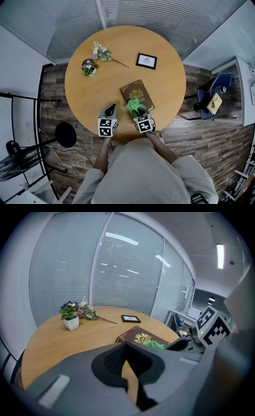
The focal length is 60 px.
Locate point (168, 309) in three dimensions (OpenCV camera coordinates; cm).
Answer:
(110.0, -11.1, 144.6)

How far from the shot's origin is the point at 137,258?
68.1 centimetres

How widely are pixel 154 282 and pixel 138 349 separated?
1.162m

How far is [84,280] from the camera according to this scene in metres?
0.555

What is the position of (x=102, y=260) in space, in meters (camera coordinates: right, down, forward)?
(-0.302, -0.648, 0.545)

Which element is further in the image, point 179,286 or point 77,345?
point 179,286

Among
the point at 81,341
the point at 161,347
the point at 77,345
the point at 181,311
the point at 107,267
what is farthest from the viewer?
the point at 181,311

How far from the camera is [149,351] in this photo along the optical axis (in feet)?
0.227

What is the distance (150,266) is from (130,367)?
1.212 m

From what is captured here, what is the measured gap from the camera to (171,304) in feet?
4.646

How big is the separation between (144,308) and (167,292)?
747 mm

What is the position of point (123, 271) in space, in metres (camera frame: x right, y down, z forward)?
(-0.058, -0.567, 0.699)

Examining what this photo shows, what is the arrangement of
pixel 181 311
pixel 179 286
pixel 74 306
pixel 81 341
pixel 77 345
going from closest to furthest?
pixel 77 345, pixel 81 341, pixel 74 306, pixel 179 286, pixel 181 311

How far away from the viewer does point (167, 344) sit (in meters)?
0.228

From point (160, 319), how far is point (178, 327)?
1.880ft

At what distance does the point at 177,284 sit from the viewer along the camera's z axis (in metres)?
1.275

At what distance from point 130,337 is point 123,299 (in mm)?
690

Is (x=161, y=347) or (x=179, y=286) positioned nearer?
(x=161, y=347)

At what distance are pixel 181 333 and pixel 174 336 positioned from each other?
67.8 cm

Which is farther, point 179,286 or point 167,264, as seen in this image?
point 179,286

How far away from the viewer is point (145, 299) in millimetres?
1012

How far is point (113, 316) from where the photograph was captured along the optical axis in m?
0.519

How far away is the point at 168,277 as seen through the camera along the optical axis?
1032mm
